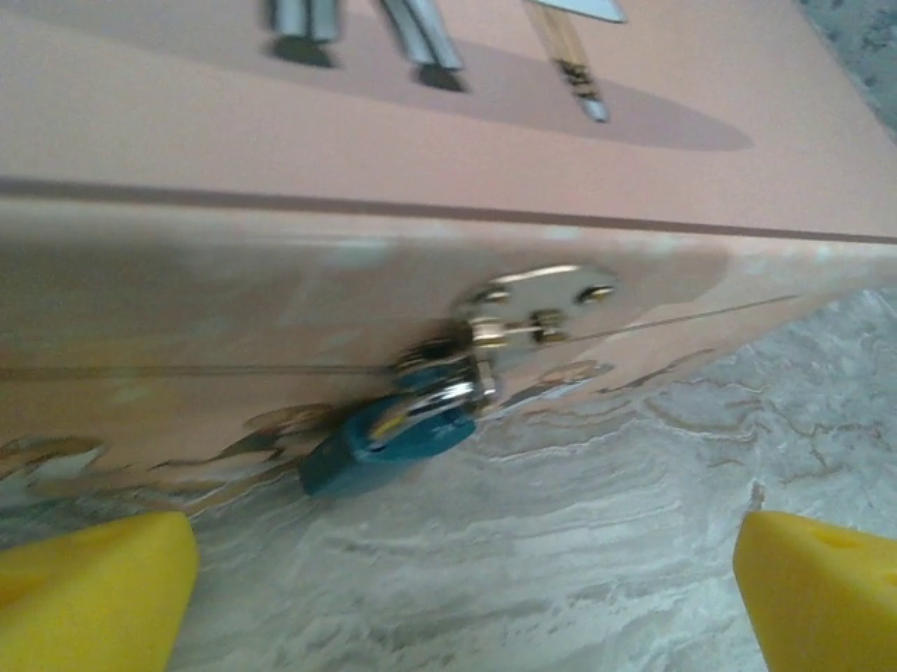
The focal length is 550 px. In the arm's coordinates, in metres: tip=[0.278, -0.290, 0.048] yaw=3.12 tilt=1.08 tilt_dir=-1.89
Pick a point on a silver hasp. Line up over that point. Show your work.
Silver hasp: at (540, 298)
Where the gripper would land: (392, 570)
Error right in the picture ≈ -0.011 m (as if seen from straight overhead; perspective puts the point's pixel right of the landing spot)
Error up in the picture ≈ 0.021 m
Picture right, in the arm's axes = (cos(yaw), sin(yaw)) = (cos(3.12), sin(3.12)) = (-1.000, 0.022)
Picture up, in the arm's axes = (-sin(yaw), cos(yaw)) = (-0.022, -1.000)
Move = error right × picture right + error up × picture up = -0.011 × (-1.000, 0.022) + 0.021 × (-0.022, -1.000) = (0.011, -0.021) m
New position = tip + move = (0.278, -0.290) + (0.011, -0.021) = (0.289, -0.311) m
Distance to move = √(0.011² + (-0.021)²) = 0.024 m
Lined up to begin with (within 0.02 m)? 0.024 ≥ 0.02, so no
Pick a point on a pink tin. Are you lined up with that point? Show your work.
Pink tin: at (421, 140)
Where the gripper would land: (392, 570)
Error right in the picture ≈ -0.034 m (as if seen from straight overhead; perspective puts the point's pixel right of the landing spot)
Error up in the picture ≈ 0.024 m
Picture right, in the arm's axes = (cos(yaw), sin(yaw)) = (cos(3.12), sin(3.12)) = (-1.000, 0.022)
Picture up, in the arm's axes = (-sin(yaw), cos(yaw)) = (-0.022, -1.000)
Move = error right × picture right + error up × picture up = -0.034 × (-1.000, 0.022) + 0.024 × (-0.022, -1.000) = (0.033, -0.025) m
New position = tip + move = (0.278, -0.290) + (0.033, -0.025) = (0.311, -0.315) m
Distance to move = √(0.033² + (-0.025)²) = 0.041 m
Lined up (within 0.02 m)? 0.041 ≥ 0.02, so no
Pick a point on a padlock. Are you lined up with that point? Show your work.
Padlock: at (381, 437)
Where the gripper would land: (392, 570)
Error right in the picture ≈ -0.019 m
Error up in the picture ≈ 0.012 m
Picture right, in the arm's axes = (cos(yaw), sin(yaw)) = (cos(3.12), sin(3.12)) = (-1.000, 0.022)
Picture up, in the arm's axes = (-sin(yaw), cos(yaw)) = (-0.022, -1.000)
Move = error right × picture right + error up × picture up = -0.019 × (-1.000, 0.022) + 0.012 × (-0.022, -1.000) = (0.019, -0.012) m
New position = tip + move = (0.278, -0.290) + (0.019, -0.012) = (0.297, -0.302) m
Distance to move = √(0.019² + (-0.012)²) = 0.022 m
Lined up (within 0.02 m)? 0.022 ≥ 0.02, so no
